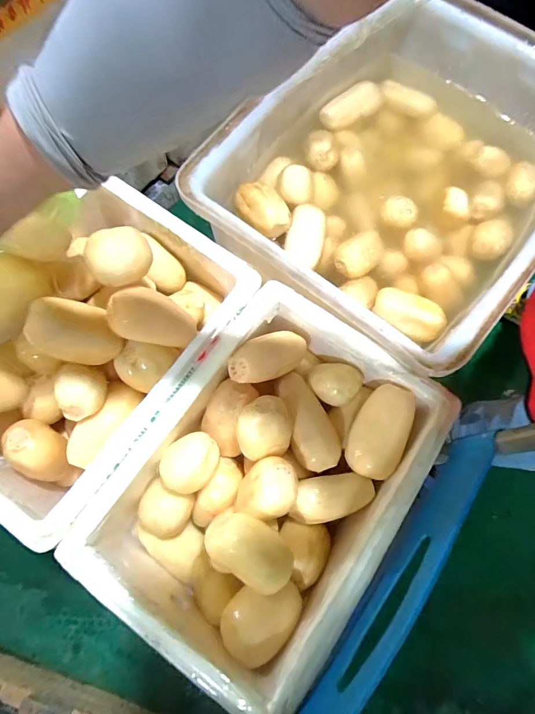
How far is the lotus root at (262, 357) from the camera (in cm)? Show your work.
Endpoints: (227, 371), (307, 344)
True span ≈ 13.4 cm
Span in the image = √((307 − 227)² + (371 − 344)²) = 84 px
Focal length ≈ 400 px
Distance from the camera = focal length × true span ÷ span in the image = 400 × 13.4 ÷ 84 = 63.8 cm
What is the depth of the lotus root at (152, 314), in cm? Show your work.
Endpoints: (106, 308), (196, 323)
True span ≈ 13.7 cm
Span in the image = √((196 − 106)² + (323 − 308)²) = 91 px
Distance from the camera = focal length × true span ÷ span in the image = 400 × 13.7 ÷ 91 = 60.2 cm
